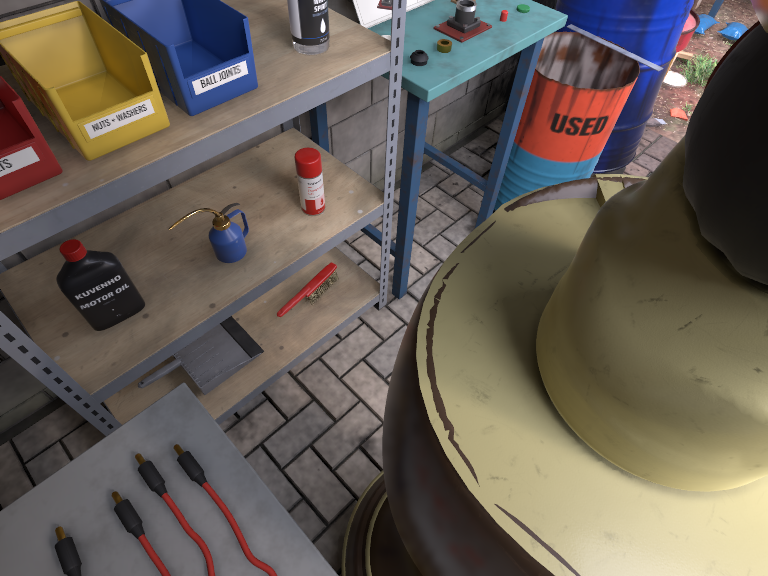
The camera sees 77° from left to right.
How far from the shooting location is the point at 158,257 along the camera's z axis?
119.0 centimetres

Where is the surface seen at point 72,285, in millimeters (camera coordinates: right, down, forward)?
(-605, -5, 936)

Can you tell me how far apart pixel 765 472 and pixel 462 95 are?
6.975 feet

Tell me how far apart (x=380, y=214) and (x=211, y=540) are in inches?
38.14

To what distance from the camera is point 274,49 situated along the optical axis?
0.983 m

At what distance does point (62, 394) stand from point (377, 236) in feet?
3.351

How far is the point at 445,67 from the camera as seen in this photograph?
113.3cm

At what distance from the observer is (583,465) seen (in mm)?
289

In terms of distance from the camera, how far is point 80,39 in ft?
2.774

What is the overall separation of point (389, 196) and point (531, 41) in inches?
21.46

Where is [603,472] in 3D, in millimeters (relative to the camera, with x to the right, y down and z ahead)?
(131, 110, 287)

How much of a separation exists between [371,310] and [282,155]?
2.051 feet

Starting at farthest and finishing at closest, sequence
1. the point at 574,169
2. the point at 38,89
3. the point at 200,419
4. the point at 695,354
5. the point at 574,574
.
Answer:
the point at 574,169 > the point at 38,89 > the point at 200,419 > the point at 574,574 > the point at 695,354

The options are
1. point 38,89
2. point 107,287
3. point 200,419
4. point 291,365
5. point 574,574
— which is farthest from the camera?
point 291,365

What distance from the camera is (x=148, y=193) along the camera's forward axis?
1.310 m

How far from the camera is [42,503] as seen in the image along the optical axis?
557mm

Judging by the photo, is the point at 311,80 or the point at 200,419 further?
the point at 311,80

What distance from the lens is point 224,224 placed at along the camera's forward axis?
1112 mm

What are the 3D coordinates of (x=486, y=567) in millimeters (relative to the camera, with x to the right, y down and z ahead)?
(64, 175, 301)

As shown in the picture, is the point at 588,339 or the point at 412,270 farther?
the point at 412,270

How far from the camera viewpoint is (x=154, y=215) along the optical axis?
1.275m

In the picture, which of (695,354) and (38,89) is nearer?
(695,354)

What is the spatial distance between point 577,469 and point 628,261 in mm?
129
